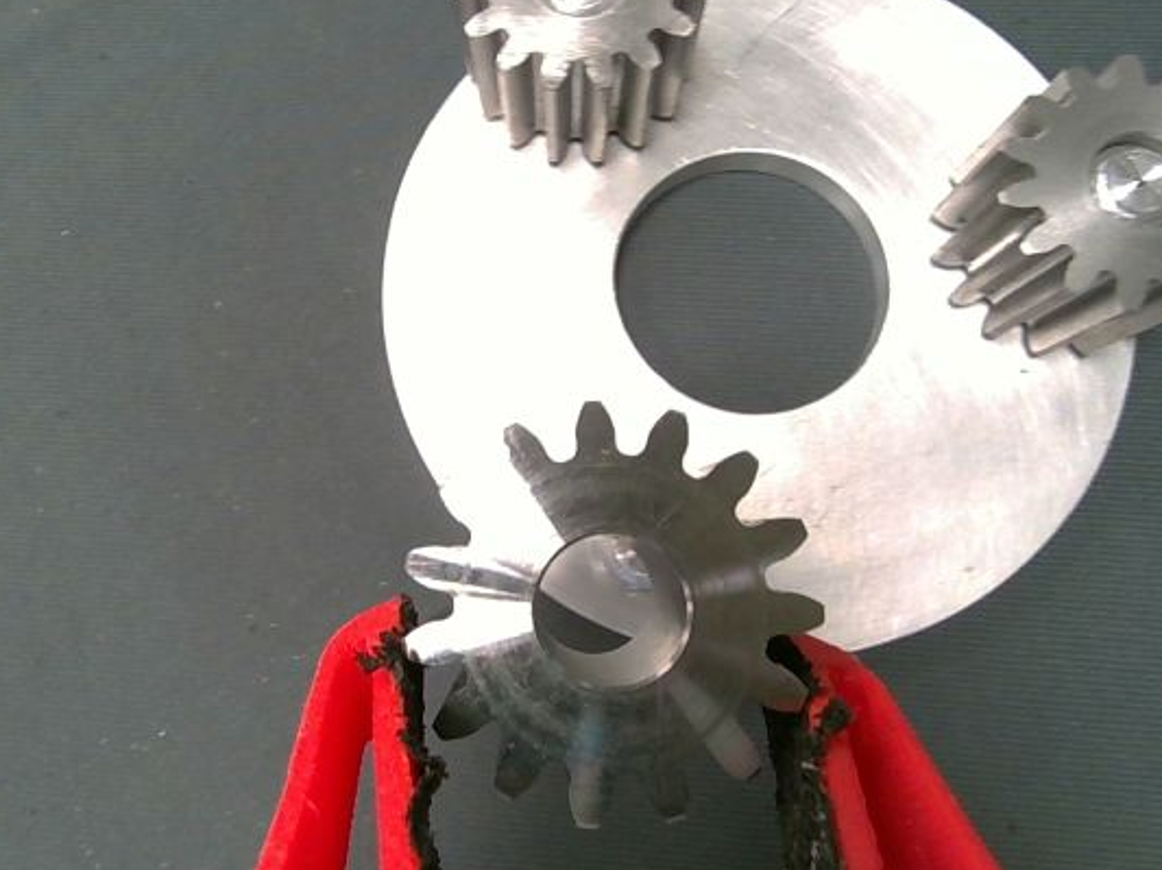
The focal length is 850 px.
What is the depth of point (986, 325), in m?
0.151
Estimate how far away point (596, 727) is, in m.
0.078
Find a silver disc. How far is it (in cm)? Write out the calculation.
Location: (849, 83)
Edge pixels: (406, 176), (1126, 387)
Span in pixels = √((1126 − 406)² + (387 − 176)²) = 750 px
True span ≈ 13.7 cm
Distance from the camera = focal length × true span / span in pixels = 850 × 13.7 / 750 = 15.5 cm
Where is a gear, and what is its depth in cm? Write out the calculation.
Location: (581, 1)
Edge pixels: (467, 33), (694, 33)
Span in pixels = 694 − 467 = 227 px
True span ≈ 3.7 cm
Distance from the camera = focal length × true span / span in pixels = 850 × 3.7 / 227 = 13.9 cm
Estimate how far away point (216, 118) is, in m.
0.173
